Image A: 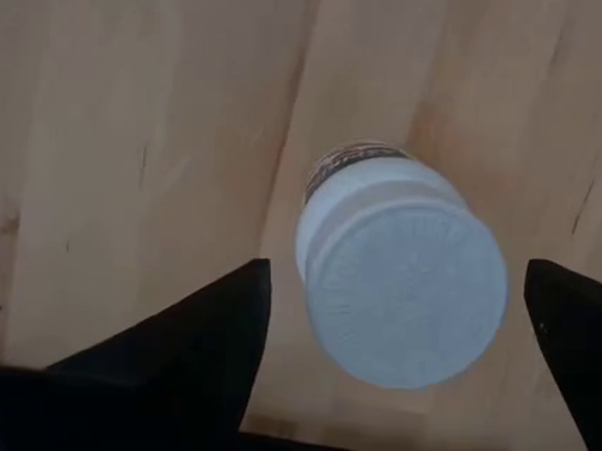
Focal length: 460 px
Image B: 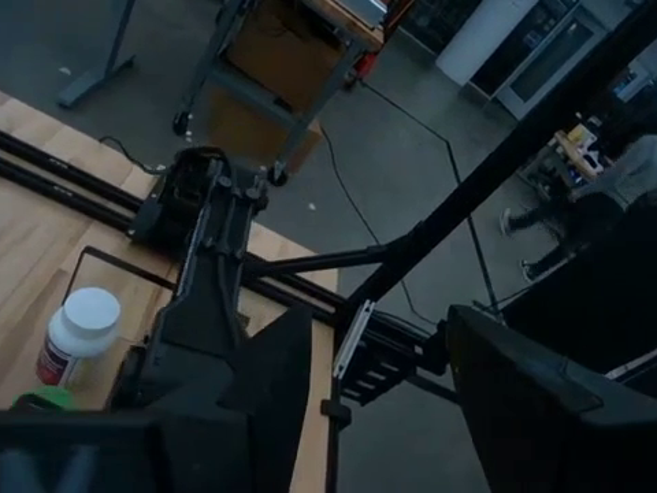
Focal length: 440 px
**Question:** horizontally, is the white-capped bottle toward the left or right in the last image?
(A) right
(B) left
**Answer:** B

